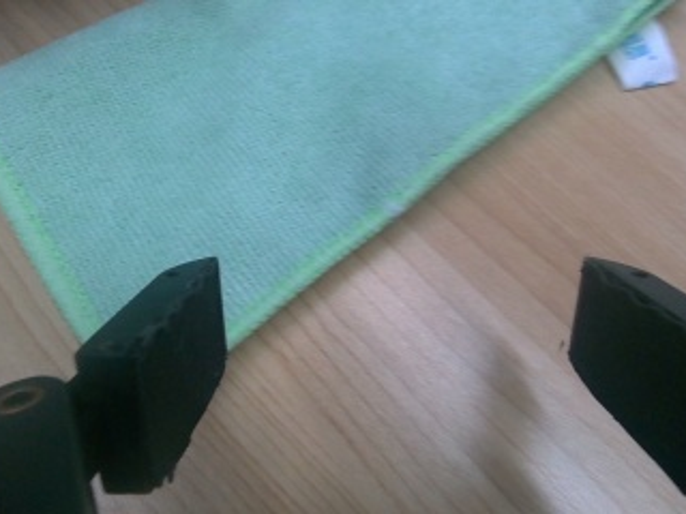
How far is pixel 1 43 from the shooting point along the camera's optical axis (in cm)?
18.0

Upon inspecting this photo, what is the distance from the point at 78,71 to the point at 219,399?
12.3 cm

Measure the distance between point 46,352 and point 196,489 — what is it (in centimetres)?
5.6

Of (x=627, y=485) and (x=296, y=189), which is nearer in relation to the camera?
(x=627, y=485)

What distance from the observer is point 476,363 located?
0.403 feet

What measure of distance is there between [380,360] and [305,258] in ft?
0.113

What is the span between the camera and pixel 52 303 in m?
0.134

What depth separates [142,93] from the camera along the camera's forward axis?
158mm

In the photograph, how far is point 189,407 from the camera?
0.077 meters

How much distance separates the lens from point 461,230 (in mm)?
140

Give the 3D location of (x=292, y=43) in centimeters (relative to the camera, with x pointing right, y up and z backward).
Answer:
(-1.7, 7.4, -16.2)

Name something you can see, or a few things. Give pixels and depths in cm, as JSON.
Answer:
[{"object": "white label", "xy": [644, 56], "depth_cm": 16.4}, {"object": "cloth", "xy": [258, 138], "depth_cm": 14.7}]

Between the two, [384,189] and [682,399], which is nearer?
[682,399]

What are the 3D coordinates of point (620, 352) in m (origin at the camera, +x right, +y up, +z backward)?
(0.048, -0.017, -0.079)

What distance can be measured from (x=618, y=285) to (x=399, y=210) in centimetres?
6.5

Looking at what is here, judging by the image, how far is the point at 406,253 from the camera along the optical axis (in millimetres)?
137

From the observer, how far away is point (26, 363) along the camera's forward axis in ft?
0.417

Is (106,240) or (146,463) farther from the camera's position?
(106,240)
